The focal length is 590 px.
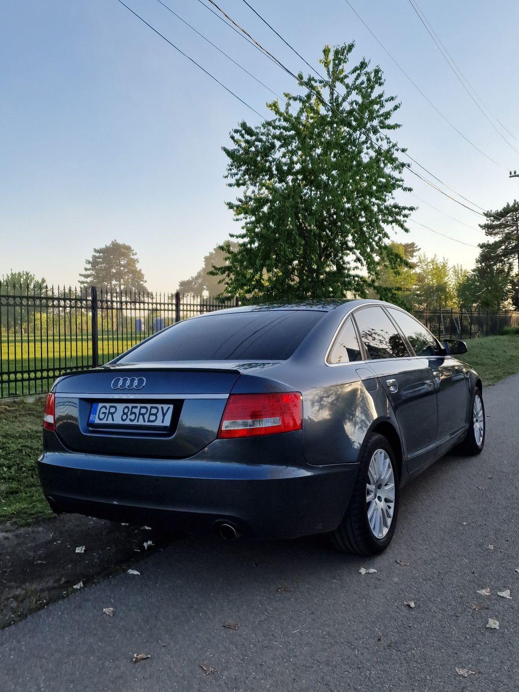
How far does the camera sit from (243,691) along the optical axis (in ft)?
7.51

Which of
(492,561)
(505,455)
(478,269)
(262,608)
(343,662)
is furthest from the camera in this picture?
(478,269)

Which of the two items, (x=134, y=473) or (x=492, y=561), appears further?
(x=492, y=561)

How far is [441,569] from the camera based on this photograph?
11.4ft

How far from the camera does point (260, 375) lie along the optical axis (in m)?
2.97

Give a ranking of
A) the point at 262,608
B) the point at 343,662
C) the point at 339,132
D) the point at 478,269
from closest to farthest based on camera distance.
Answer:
the point at 343,662
the point at 262,608
the point at 339,132
the point at 478,269

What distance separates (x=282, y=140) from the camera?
41.4 feet

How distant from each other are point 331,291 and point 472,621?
10197mm

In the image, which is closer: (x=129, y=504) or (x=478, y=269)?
(x=129, y=504)

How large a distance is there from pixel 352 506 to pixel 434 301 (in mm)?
60853

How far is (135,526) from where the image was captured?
403 centimetres

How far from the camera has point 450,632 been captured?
9.02ft

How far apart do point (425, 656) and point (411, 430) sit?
185cm

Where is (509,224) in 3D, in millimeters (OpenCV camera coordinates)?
(30534, -14802, 73678)

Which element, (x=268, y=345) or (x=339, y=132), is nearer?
(x=268, y=345)

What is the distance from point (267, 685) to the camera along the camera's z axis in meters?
2.33

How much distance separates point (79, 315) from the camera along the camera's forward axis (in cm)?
1084

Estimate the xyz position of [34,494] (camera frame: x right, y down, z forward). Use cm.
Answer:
(-191, 126, 487)

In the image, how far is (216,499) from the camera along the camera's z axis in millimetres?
2852

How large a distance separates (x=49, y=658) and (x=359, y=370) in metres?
2.28

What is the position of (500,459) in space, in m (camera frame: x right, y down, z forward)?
(2.53, 1.19, 6.28)

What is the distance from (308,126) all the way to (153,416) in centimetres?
1122

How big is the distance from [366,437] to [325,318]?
0.80 metres
